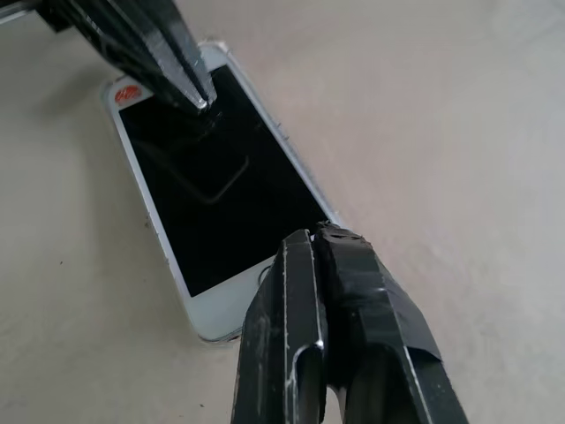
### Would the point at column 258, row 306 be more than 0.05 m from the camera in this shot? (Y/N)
Y

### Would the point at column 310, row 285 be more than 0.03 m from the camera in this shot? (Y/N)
Y

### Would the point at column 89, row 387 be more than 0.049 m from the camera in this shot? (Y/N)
Y

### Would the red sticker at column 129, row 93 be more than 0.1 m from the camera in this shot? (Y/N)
Y

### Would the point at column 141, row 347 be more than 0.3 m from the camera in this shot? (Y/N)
N

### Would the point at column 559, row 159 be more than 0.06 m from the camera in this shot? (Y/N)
Y

